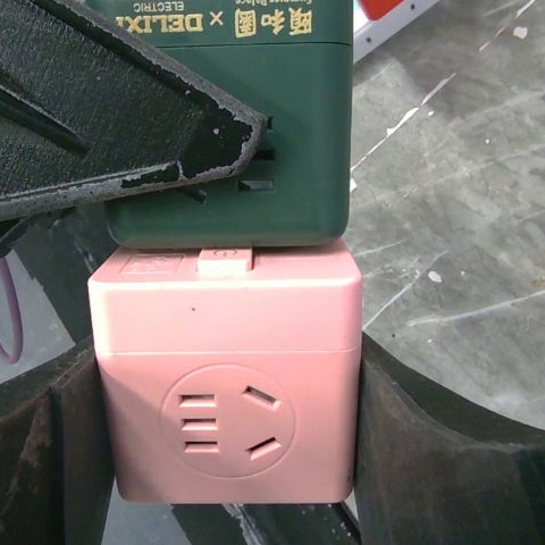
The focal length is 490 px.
Operator: Where in 3D space is the pink power strip, relative to the camera? Use the camera axes x forward, y left, z up and give the answer in inches.
Robot: (4.1, 0.2, -0.4)
Operator: How is the dark green cube adapter positioned relative to the camera? Give its x, y, z in inches, where the axes are x forward, y left, z up.
Robot: (3.8, -0.1, 1.7)
